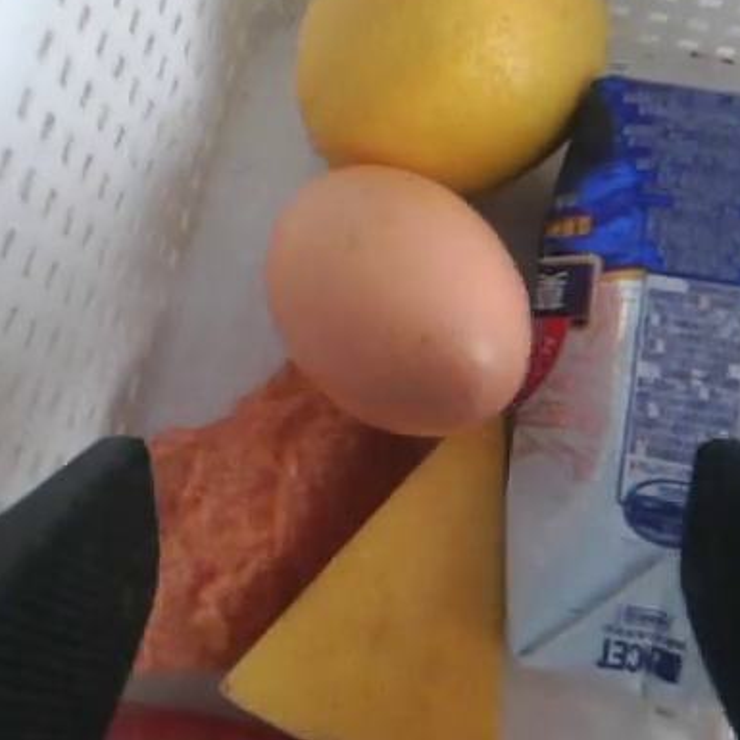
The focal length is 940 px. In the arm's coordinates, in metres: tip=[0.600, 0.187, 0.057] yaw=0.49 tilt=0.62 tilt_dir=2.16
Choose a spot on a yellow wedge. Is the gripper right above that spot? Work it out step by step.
Yellow wedge: at (391, 608)
Going straight down, the gripper lands at: (437, 504)
Offset right in the image ≈ -0.008 m
Offset up in the image ≈ -0.017 m
Image right, in the arm's axes = (cos(yaw), sin(yaw)) = (cos(0.49), sin(0.49)) = (0.882, 0.471)
Image up, in the arm's axes = (-sin(yaw), cos(yaw)) = (-0.471, 0.882)
Move = offset right × image right + offset up × image up = -0.008 × (0.882, 0.471) + (-0.017) × (-0.471, 0.882) = (0.001, -0.019) m
New position = tip + move = (0.600, 0.187) + (0.001, -0.019) = (0.601, 0.168) m
Distance to move = √(0.001² + (-0.019)²) = 0.019 m
Lined up (within 0.02 m)? 0.019 < 0.02, so yes
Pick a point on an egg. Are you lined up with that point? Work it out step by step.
Egg: at (398, 298)
Going straight down, the gripper lands at: (437, 504)
Offset right in the image ≈ -0.006 m
Offset up in the image ≈ 0.033 m
Image right, in the arm's axes = (cos(yaw), sin(yaw)) = (cos(0.49), sin(0.49)) = (0.882, 0.471)
Image up, in the arm's axes = (-sin(yaw), cos(yaw)) = (-0.471, 0.882)
Move = offset right × image right + offset up × image up = -0.006 × (0.882, 0.471) + 0.033 × (-0.471, 0.882) = (-0.021, 0.026) m
New position = tip + move = (0.600, 0.187) + (-0.021, 0.026) = (0.579, 0.213) m
Distance to move = √((-0.021)² + 0.026²) = 0.033 m
Lined up (within 0.02 m)? 0.033 ≥ 0.02, so no
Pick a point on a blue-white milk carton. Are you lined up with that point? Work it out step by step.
Blue-white milk carton: at (671, 375)
Going straight down, the gripper lands at: (437, 504)
Offset right in the image ≈ 0.039 m
Offset up in the image ≈ 0.021 m
Image right, in the arm's axes = (cos(yaw), sin(yaw)) = (cos(0.49), sin(0.49)) = (0.882, 0.471)
Image up, in the arm's axes = (-sin(yaw), cos(yaw)) = (-0.471, 0.882)
Move = offset right × image right + offset up × image up = 0.039 × (0.882, 0.471) + 0.021 × (-0.471, 0.882) = (0.025, 0.037) m
New position = tip + move = (0.600, 0.187) + (0.025, 0.037) = (0.625, 0.224) m
Distance to move = √(0.025² + 0.037²) = 0.045 m
Lined up (within 0.02 m)? 0.045 ≥ 0.02, so no
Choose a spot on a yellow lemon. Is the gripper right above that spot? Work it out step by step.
Yellow lemon: at (452, 33)
Going straight down, the gripper lands at: (437, 504)
Offset right in the image ≈ 0.003 m
Offset up in the image ≈ 0.081 m
Image right, in the arm's axes = (cos(yaw), sin(yaw)) = (cos(0.49), sin(0.49)) = (0.882, 0.471)
Image up, in the arm's axes = (-sin(yaw), cos(yaw)) = (-0.471, 0.882)
Move = offset right × image right + offset up × image up = 0.003 × (0.882, 0.471) + 0.081 × (-0.471, 0.882) = (-0.036, 0.073) m
New position = tip + move = (0.600, 0.187) + (-0.036, 0.073) = (0.564, 0.260) m
Distance to move = √((-0.036)² + 0.073²) = 0.081 m
Lined up (within 0.02 m)? 0.081 ≥ 0.02, so no
